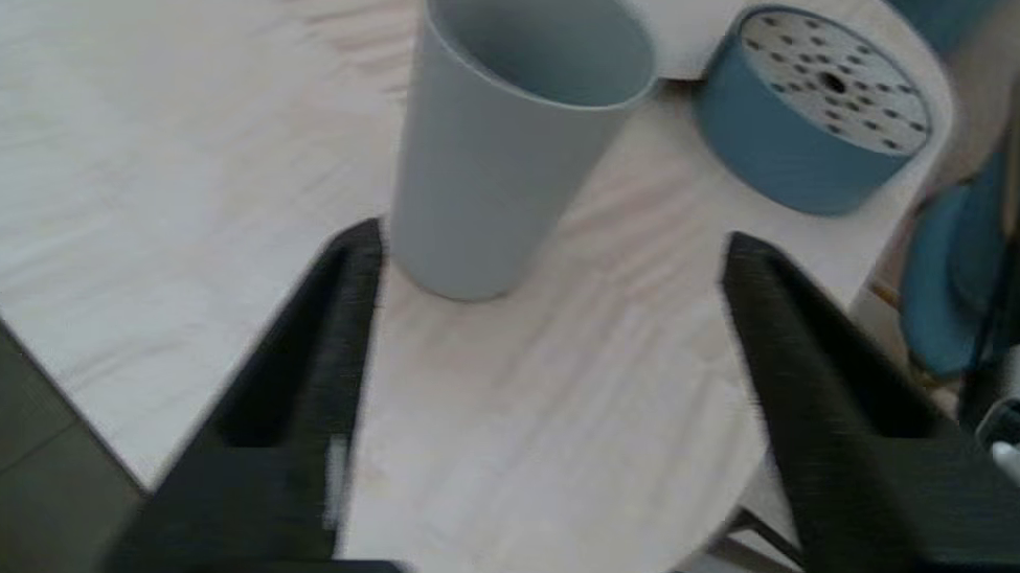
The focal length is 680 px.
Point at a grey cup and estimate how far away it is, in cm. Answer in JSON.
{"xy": [506, 125], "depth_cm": 20.9}
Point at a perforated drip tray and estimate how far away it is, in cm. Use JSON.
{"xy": [815, 109], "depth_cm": 35.6}
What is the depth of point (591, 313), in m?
0.306
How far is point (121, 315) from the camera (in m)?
0.246
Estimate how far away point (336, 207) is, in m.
0.300
